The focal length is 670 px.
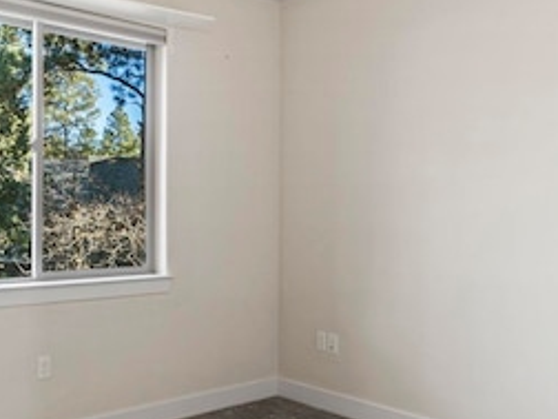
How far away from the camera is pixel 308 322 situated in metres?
4.31

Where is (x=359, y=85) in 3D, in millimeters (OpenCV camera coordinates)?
(467, -730, 4023)

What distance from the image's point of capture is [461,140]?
355 cm

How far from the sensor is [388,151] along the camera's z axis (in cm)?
388

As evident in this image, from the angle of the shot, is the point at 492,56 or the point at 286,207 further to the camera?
the point at 286,207

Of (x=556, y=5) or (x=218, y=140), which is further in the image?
(x=218, y=140)

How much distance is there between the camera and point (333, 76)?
4.18 m

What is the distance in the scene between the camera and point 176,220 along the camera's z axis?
3.92 m

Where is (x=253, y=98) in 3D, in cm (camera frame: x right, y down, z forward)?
(-17, -71, 435)

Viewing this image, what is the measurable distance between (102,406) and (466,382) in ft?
6.25

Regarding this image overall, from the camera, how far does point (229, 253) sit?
166 inches

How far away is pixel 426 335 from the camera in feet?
12.1

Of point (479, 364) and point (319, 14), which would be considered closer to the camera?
point (479, 364)

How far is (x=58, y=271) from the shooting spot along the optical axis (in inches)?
138

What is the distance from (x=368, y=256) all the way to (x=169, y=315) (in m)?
1.21

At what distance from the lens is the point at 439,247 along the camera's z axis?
11.9 feet

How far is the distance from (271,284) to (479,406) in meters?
1.55

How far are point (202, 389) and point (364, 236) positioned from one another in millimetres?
1335

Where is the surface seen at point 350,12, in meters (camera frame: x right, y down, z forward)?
(0.42, -1.17, 4.06)

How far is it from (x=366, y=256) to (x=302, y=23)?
1.56 meters

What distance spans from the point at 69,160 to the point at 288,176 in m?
1.48
